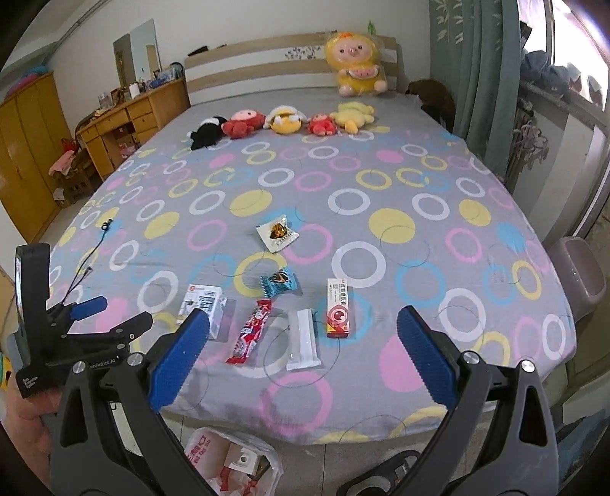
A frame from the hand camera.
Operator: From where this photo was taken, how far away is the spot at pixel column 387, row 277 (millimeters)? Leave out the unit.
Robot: 412
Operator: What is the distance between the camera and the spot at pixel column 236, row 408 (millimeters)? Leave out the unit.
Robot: 271
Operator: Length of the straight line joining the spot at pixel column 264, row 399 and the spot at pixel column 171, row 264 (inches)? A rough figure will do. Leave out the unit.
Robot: 14
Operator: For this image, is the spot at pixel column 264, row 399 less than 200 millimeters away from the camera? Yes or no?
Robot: no
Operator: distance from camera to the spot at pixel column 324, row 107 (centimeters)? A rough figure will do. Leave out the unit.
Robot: 118
